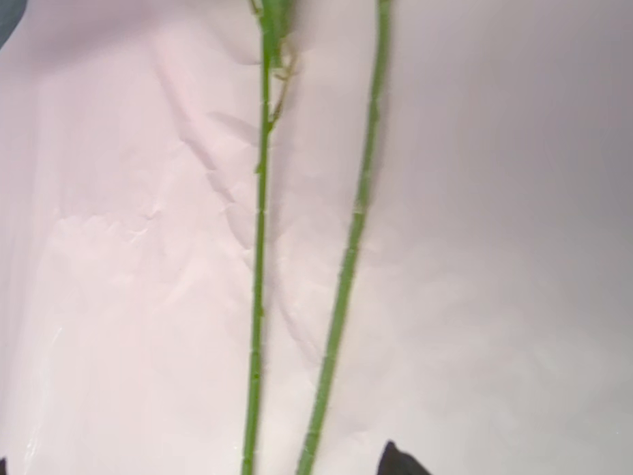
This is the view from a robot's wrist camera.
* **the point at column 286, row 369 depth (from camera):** 0.239 m
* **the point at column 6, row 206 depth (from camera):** 0.346 m
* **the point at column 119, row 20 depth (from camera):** 0.319 m
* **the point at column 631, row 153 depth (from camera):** 0.206 m
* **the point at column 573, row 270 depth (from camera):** 0.206 m
